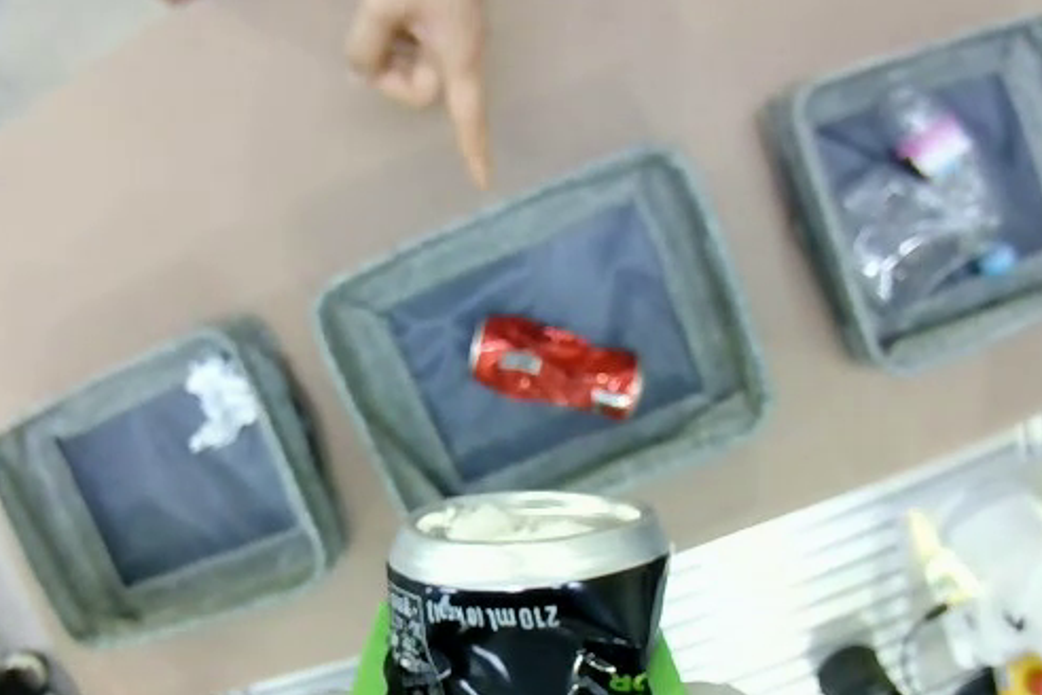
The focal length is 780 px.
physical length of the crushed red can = 13 cm
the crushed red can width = 6 cm
